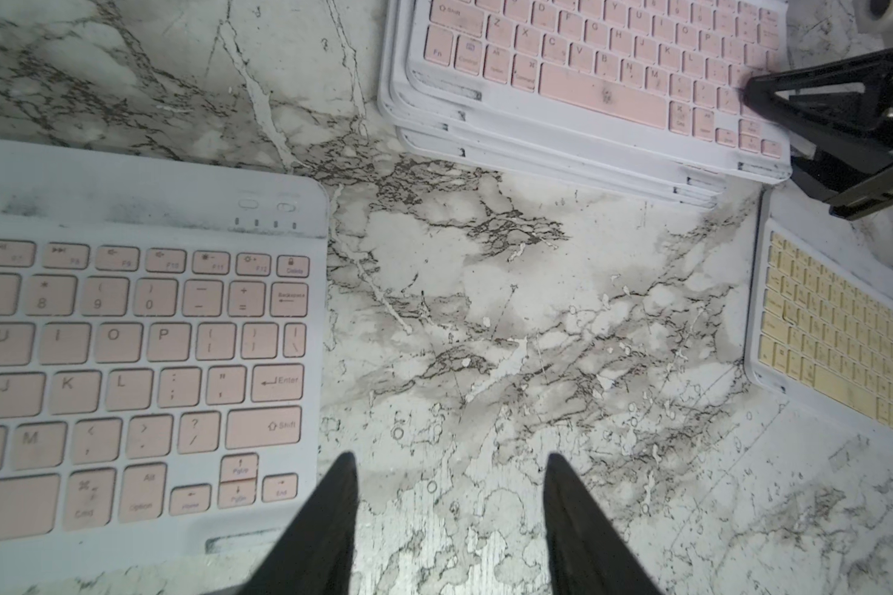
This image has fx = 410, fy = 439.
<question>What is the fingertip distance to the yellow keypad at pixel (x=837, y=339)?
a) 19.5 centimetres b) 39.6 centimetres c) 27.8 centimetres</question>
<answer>b</answer>
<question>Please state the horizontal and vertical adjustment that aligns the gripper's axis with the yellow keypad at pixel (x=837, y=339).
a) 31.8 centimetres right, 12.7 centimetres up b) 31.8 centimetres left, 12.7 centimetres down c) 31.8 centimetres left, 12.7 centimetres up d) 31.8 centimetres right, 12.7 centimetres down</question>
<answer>d</answer>
